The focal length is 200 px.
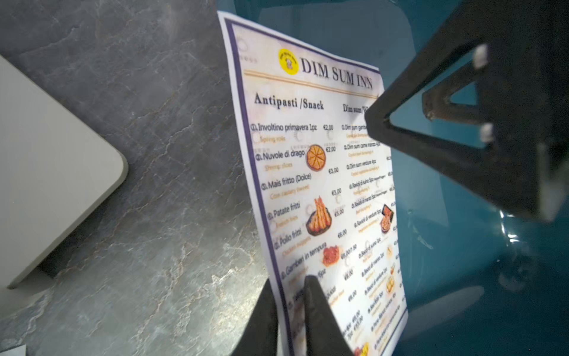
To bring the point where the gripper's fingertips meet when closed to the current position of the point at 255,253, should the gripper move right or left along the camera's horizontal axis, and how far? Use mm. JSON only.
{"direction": "left", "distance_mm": 26}

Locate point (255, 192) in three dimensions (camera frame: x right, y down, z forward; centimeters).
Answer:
(-1.3, 0.7, 8.4)

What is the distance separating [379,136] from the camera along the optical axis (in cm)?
10.8

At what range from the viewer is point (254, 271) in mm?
166

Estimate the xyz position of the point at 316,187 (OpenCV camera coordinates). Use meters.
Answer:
(0.016, 0.006, 0.109)

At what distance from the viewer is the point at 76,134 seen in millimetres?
143

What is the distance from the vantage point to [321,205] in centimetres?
11.0

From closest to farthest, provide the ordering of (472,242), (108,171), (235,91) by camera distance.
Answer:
(235,91) → (108,171) → (472,242)

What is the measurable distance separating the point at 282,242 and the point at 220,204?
0.09 m

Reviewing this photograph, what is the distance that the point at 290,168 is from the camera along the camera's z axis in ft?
0.32

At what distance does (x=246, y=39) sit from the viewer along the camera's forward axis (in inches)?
3.51

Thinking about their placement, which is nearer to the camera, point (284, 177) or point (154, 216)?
point (284, 177)

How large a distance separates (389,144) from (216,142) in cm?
12.4

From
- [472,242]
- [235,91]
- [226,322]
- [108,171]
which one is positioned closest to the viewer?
[235,91]

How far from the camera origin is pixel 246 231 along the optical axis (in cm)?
16.5

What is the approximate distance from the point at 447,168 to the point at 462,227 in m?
0.16

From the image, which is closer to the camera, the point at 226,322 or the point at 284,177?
the point at 284,177

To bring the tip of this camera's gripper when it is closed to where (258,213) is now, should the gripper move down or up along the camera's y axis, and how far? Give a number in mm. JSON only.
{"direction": "up", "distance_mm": 36}

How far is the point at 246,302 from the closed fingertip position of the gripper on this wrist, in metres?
0.09

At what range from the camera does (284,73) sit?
0.10 meters

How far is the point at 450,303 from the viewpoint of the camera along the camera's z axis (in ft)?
0.60

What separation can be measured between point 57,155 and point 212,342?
0.17m

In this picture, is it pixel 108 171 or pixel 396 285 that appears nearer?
pixel 108 171

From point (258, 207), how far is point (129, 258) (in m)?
0.14

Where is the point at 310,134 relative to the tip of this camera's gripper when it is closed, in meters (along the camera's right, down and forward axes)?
(0.013, -0.071, 0.014)

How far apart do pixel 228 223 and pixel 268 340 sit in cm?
11.1

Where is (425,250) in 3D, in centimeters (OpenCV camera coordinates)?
(12.9, 6.5, 18.5)
